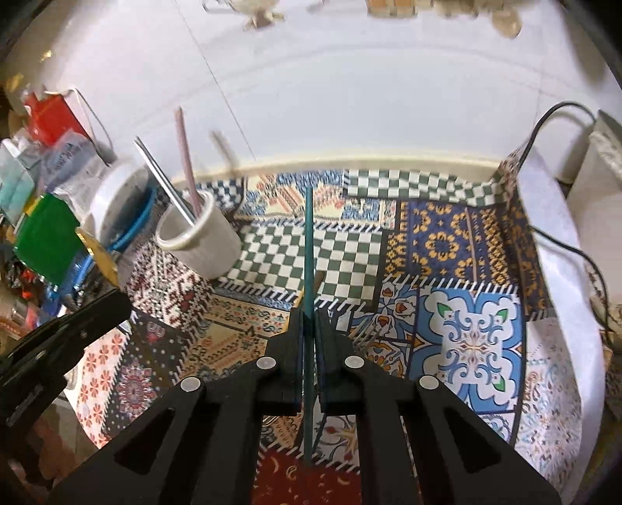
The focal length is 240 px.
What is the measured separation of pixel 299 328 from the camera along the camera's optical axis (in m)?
0.103

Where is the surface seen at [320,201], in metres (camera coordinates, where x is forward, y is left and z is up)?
(0.342, -0.022, 0.081)

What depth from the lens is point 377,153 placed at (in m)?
0.312

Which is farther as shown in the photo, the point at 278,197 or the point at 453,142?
the point at 278,197

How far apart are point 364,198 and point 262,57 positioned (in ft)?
0.790

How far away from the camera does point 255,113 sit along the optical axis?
29.7 cm

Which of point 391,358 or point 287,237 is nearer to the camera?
point 391,358

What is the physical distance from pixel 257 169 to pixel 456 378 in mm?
400

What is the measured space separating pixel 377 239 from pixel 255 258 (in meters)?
0.161

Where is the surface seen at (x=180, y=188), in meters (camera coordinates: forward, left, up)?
(0.444, 0.265, 0.145)

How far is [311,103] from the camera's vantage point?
0.884ft

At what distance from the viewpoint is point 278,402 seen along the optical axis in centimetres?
6.4

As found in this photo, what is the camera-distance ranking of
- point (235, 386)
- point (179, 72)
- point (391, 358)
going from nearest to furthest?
1. point (235, 386)
2. point (391, 358)
3. point (179, 72)

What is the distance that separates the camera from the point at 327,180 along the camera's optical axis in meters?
0.344

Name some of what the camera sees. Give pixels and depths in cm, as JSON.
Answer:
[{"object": "white utensil cup", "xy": [201, 242], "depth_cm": 26.1}, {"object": "fork", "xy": [363, 334], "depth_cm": 22.6}, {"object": "patchwork mat", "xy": [458, 248], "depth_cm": 24.5}, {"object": "thin teal stick", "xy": [308, 241], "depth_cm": 14.2}]

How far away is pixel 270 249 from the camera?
320 millimetres

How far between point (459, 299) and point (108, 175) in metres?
0.552

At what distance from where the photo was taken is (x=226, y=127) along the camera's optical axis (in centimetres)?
32.7
